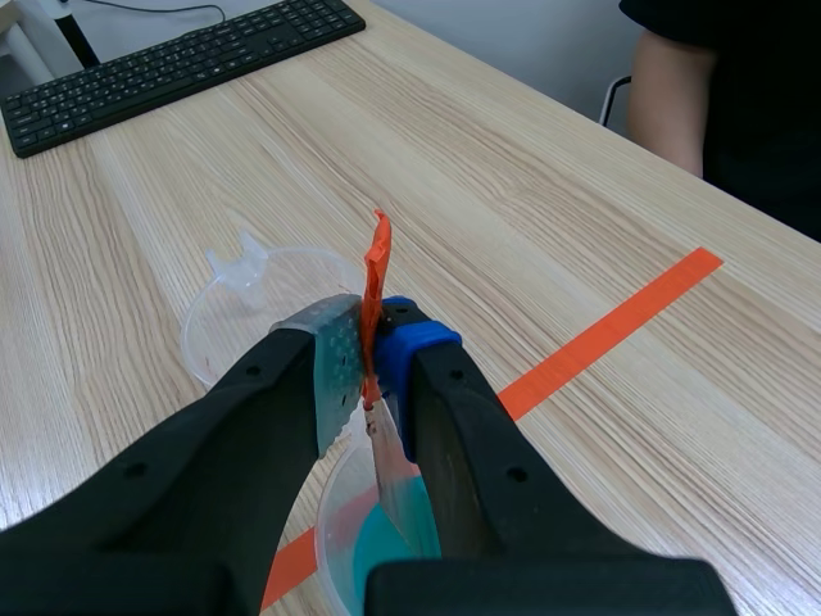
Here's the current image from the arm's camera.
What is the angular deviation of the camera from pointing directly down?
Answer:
Around 38 degrees.
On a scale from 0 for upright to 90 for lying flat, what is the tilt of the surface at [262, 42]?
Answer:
Around 86 degrees.
